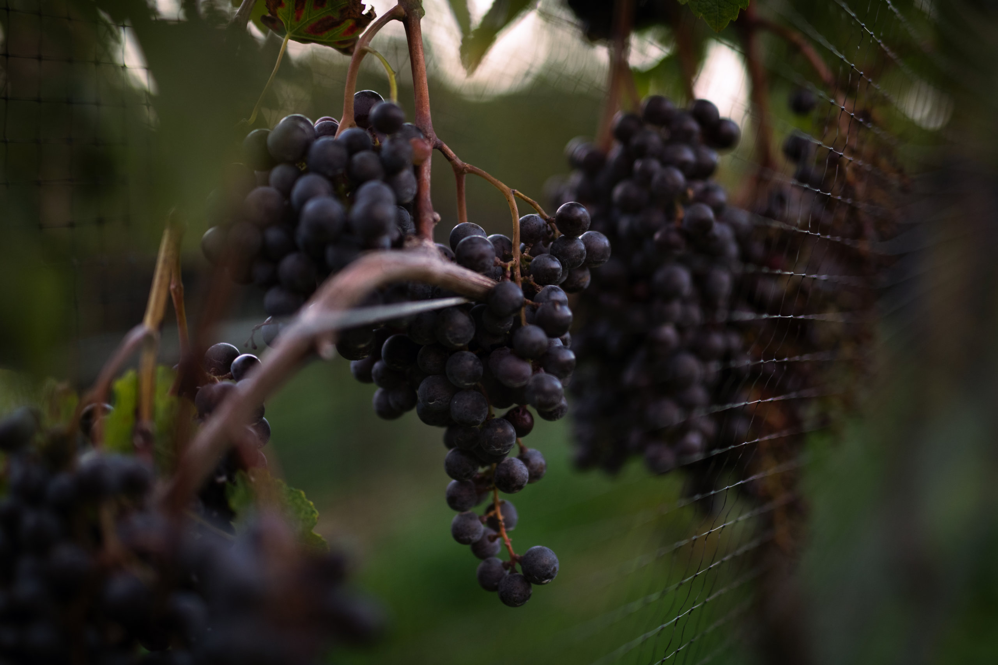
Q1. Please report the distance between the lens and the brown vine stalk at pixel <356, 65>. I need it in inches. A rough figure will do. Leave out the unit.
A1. 12

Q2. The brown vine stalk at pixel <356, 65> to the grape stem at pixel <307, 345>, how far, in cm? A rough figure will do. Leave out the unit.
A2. 15

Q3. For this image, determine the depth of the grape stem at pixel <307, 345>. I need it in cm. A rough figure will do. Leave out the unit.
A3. 21

